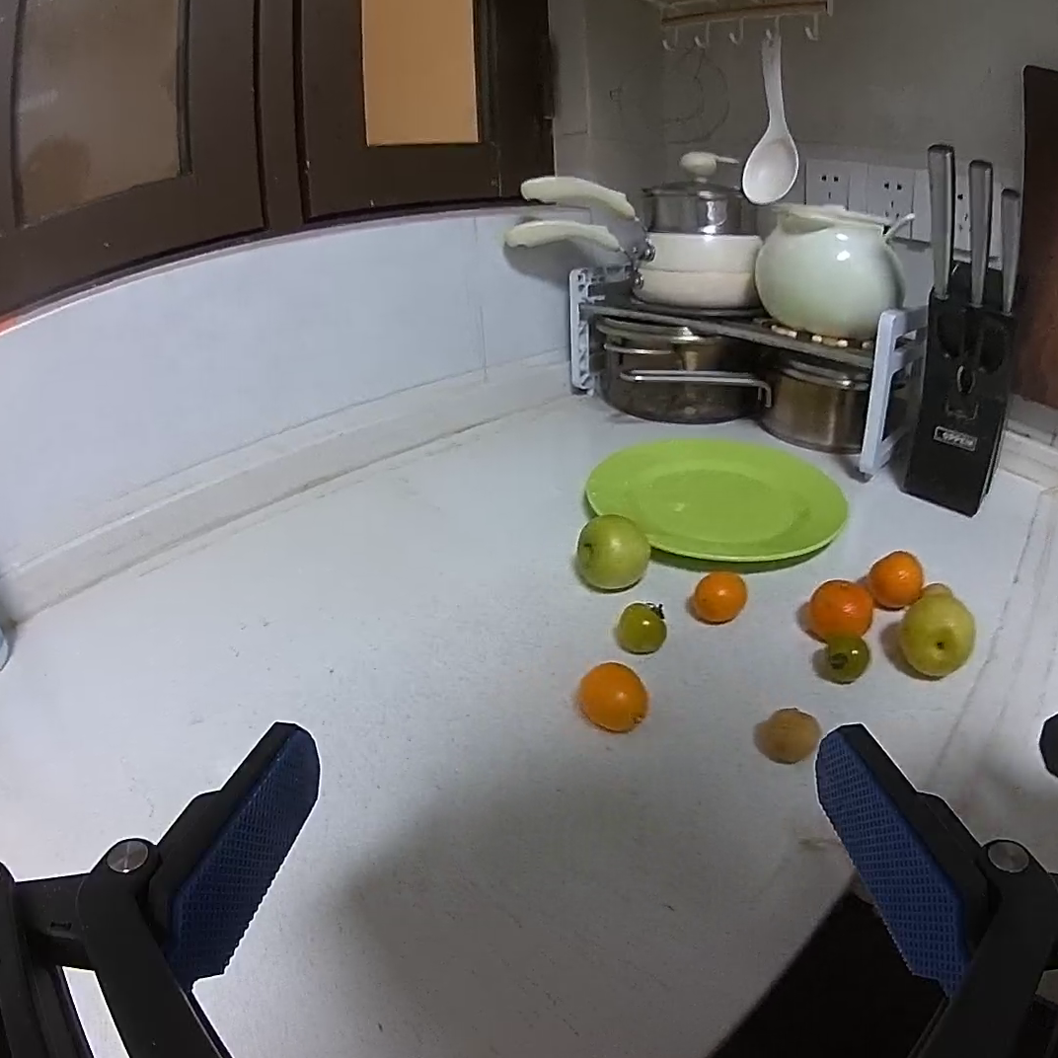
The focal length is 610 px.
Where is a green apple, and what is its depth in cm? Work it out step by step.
Pixel: (612, 553)
Edges: (604, 591), (622, 518)
Span in the image = √((622 - 604)² + (591 - 518)²) = 75 px
Actual span ≈ 5.0 cm
Distance = focal length · actual span / span in the image = 610 · 5.0 / 75 = 40.7 cm
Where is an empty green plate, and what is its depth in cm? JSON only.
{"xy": [718, 498], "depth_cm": 51.6}
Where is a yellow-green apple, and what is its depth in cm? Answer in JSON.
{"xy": [936, 634], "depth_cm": 30.4}
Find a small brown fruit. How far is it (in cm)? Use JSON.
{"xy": [788, 735], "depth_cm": 27.6}
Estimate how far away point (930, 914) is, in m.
0.061
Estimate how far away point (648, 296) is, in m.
0.653
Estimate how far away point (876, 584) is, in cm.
37.6
